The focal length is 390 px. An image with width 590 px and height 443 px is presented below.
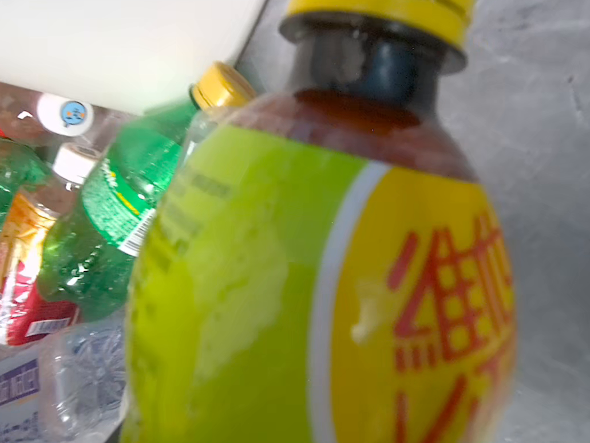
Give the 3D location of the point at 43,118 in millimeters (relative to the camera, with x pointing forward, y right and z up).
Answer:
(266, -177, 68)

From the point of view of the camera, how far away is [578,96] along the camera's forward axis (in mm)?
136

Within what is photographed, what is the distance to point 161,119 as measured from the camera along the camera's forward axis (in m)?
0.192

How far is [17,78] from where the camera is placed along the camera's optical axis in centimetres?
15.6

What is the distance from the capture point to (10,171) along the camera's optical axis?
276 millimetres

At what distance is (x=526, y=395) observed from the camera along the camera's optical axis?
0.472 feet

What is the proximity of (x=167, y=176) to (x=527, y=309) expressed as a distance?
0.529 feet

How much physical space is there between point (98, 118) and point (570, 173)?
11.77 inches

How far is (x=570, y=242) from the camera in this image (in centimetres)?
13.7

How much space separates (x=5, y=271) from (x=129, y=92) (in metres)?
0.150

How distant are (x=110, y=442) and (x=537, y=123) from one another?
0.524ft

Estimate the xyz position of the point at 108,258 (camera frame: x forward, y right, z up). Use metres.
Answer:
(0.202, -0.097, -0.017)

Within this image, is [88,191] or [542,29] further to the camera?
[88,191]

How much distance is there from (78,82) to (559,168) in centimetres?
19.9

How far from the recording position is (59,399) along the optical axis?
206 millimetres

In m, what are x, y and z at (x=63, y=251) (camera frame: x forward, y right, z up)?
(0.210, -0.125, -0.015)

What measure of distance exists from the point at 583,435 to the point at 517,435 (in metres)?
0.020

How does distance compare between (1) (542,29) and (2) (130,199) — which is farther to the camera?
(2) (130,199)

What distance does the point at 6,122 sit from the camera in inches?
11.43

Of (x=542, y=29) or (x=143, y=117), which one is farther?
(x=143, y=117)

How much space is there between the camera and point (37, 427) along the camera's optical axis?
21.5 cm
